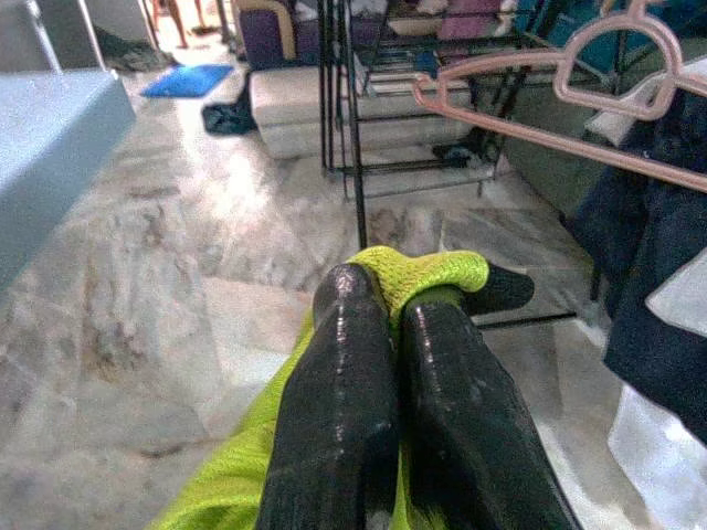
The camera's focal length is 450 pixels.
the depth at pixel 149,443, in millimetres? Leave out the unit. 861
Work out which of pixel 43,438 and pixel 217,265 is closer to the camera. pixel 43,438
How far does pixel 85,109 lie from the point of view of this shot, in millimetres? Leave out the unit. 318
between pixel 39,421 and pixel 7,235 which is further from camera pixel 39,421
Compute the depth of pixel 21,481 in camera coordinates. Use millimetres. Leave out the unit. 815
